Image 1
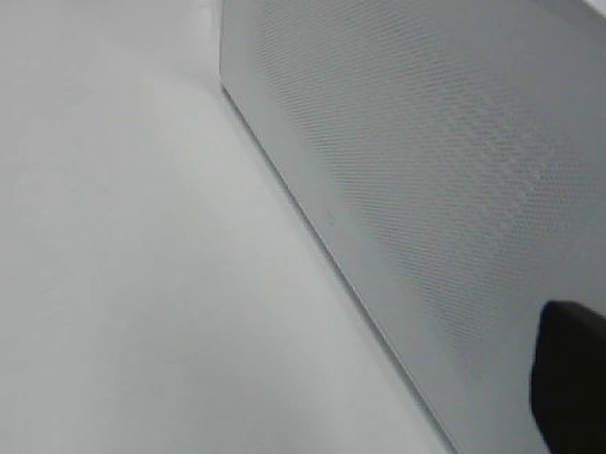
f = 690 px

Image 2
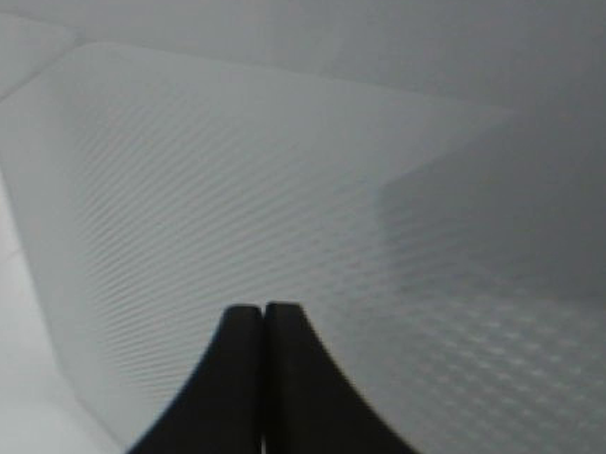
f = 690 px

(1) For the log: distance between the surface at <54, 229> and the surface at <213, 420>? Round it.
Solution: The direct distance between the surface at <54, 229> and the surface at <213, 420> works out to 0.17 meters.
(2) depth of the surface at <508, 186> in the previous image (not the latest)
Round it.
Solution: The camera sees the surface at <508, 186> in the previous image (not the latest) at a depth of 0.27 meters.
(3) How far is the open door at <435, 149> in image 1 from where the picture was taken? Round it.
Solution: Looking through the camera, the open door at <435, 149> in image 1 is about 0.31 meters away.
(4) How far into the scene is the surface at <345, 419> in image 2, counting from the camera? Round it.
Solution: In camera coordinates, the surface at <345, 419> in image 2 has a depth of 0.08 meters.
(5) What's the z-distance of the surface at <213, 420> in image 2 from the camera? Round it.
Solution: The surface at <213, 420> in image 2 is at a depth of 0.08 meters.
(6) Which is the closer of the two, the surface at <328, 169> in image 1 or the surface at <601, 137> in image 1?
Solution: Of the surface at <328, 169> in image 1 and the surface at <601, 137> in image 1, the shallower in depth is the surface at <601, 137> in image 1.
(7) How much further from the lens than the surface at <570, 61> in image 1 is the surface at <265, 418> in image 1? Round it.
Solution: Measured from the camera, the surface at <265, 418> in image 1 sits behind the surface at <570, 61> in image 1 by 0.15 meters.
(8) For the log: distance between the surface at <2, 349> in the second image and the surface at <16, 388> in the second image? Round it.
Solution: Measured point to point, the surface at <2, 349> in the second image and the surface at <16, 388> in the second image are 0.03 meters apart.
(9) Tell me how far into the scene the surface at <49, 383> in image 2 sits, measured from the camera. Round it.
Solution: The distance from the camera to the surface at <49, 383> in image 2 is 0.35 meters.
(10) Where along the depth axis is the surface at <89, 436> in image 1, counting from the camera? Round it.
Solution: From the lens, the surface at <89, 436> in image 1 is about 0.36 meters away.
